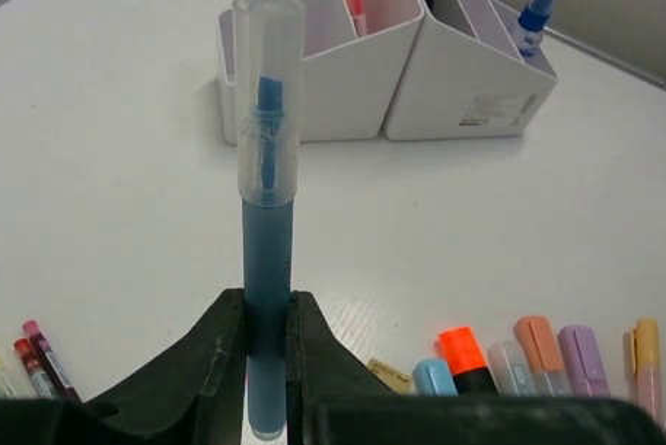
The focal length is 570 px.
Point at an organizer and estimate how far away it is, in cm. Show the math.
Position in the image: (467, 86)
Opposite edges: (459, 137), (502, 4)
Apparent span = √((502 - 459)² + (137 - 4)²) = 140 px
Actual span ≈ 12.7 cm
Depth = focal length · actual span / apparent span = 570 · 12.7 / 140 = 51.7 cm
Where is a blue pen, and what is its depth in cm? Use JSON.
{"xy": [270, 25], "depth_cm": 9.4}
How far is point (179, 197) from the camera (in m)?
0.46
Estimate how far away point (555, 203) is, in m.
0.50
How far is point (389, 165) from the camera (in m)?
0.51
